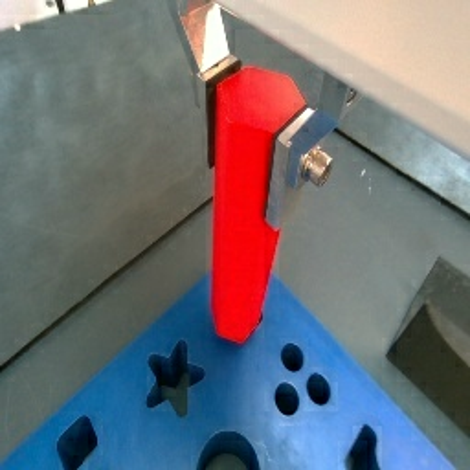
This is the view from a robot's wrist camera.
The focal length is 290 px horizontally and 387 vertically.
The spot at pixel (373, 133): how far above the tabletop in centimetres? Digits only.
1.9

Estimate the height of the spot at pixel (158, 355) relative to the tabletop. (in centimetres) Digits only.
4.8

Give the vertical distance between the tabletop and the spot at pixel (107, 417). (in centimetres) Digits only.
4.9

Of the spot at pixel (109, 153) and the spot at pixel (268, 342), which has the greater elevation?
spot at pixel (109, 153)

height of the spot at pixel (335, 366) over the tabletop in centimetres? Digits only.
4.9

